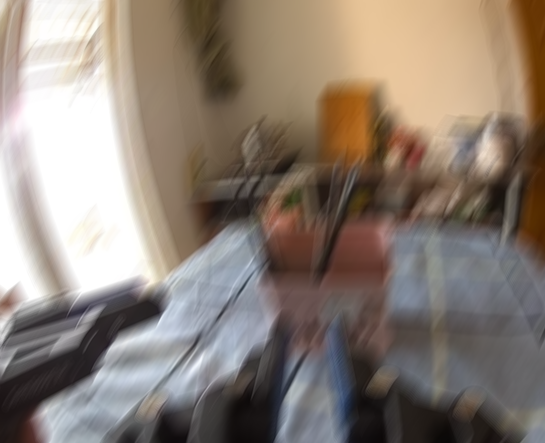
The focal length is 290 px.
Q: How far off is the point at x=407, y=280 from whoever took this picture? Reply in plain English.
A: The depth at the point at x=407, y=280 is 17.0 inches.
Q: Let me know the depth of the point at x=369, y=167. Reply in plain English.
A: The point at x=369, y=167 is at a depth of 52.9 inches.
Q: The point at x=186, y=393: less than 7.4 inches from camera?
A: no
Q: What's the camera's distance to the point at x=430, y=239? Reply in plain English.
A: The range from the camera to the point at x=430, y=239 is 21.1 inches.
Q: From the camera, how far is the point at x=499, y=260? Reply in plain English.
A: As far as I can tell, the point at x=499, y=260 is 16.4 inches from the camera.
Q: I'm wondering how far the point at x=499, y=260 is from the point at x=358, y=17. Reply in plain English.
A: Straight-line distance, the point at x=358, y=17 to the point at x=499, y=260: 63.5 inches.
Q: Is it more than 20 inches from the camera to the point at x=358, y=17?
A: yes
